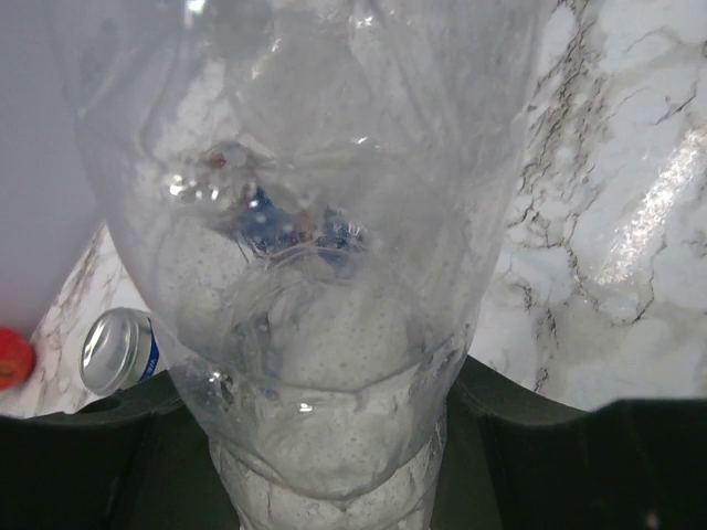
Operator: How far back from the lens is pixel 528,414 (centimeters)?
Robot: 6.8 centimeters
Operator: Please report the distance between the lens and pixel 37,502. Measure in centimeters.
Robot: 4.9 centimeters
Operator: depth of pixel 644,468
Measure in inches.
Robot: 1.3 inches
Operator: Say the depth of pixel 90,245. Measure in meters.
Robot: 0.559 meters
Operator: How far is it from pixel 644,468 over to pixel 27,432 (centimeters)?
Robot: 5.7 centimeters
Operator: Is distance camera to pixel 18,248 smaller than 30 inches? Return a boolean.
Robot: true
